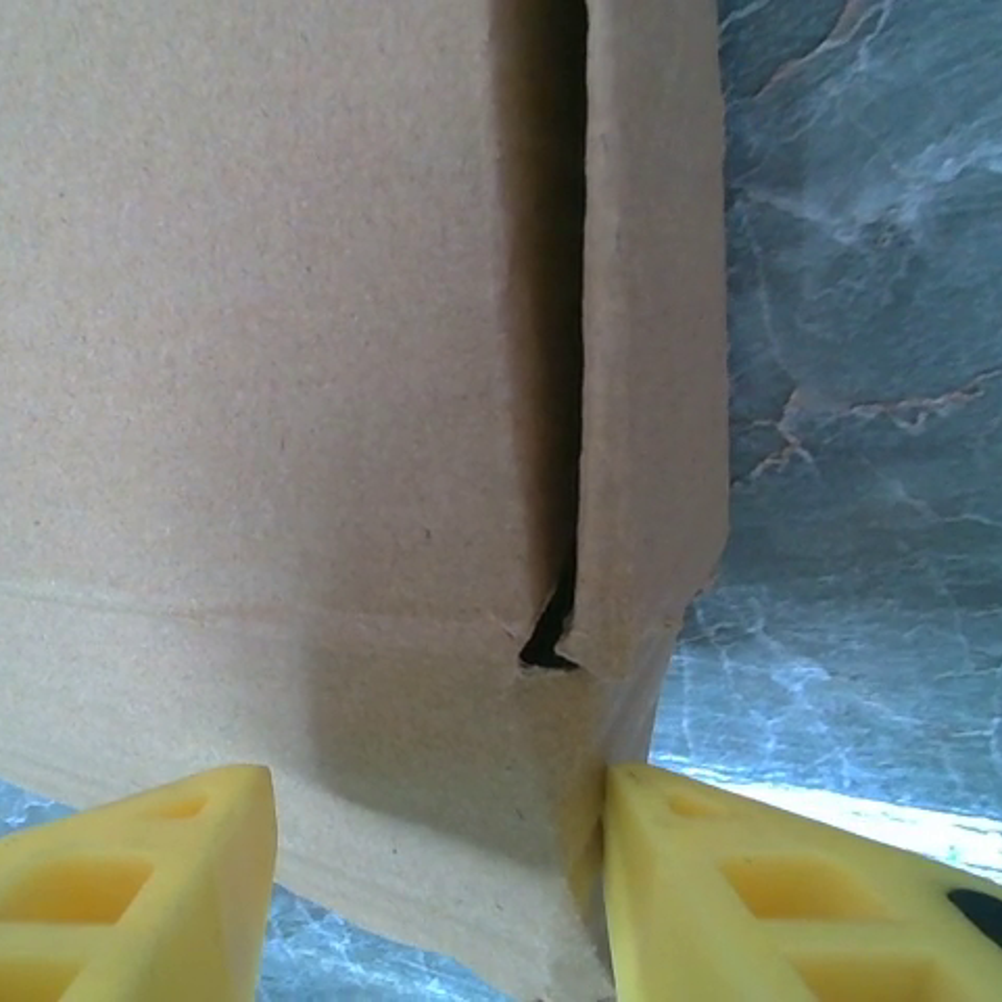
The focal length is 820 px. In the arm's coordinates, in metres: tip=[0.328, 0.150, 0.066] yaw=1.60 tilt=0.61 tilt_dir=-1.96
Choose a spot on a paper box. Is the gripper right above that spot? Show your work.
Paper box: pixel (172, 314)
Spot straight below the gripper: (439, 795)
Error right in the picture ≈ -0.038 m
Error up in the picture ≈ 0.054 m
Picture right, in the arm's axes = (cos(yaw), sin(yaw)) = (cos(1.60), sin(1.60)) = (-0.029, 1.000)
Picture up, in the arm's axes = (-sin(yaw), cos(yaw)) = (-1.000, -0.029)
Move = error right * picture right + error up * picture up = -0.038 * (-0.029, 1.000) + 0.054 * (-1.000, -0.029) = (-0.053, -0.040) m
Target = tip + move = (0.328, 0.150) + (-0.053, -0.040) = (0.275, 0.110) m
Distance to move = sqrt((-0.053)^2 + (-0.040)^2) = 0.066 m
Lined up (within 0.02 m)? 0.066 >= 0.02, so no
